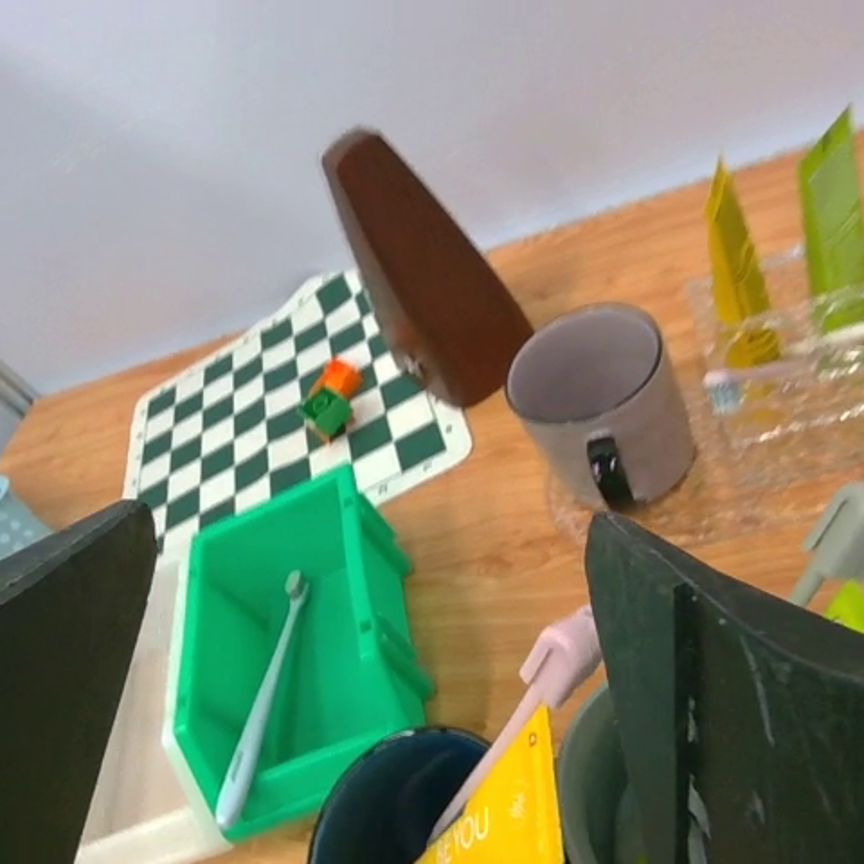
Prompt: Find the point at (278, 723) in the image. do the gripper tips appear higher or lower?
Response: Higher

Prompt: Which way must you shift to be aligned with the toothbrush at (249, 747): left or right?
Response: Left

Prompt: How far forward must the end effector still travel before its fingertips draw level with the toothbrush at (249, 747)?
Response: 1.9 inches

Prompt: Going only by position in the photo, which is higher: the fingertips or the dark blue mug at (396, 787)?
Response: The fingertips

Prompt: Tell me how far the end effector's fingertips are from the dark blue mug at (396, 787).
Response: 7.8 inches

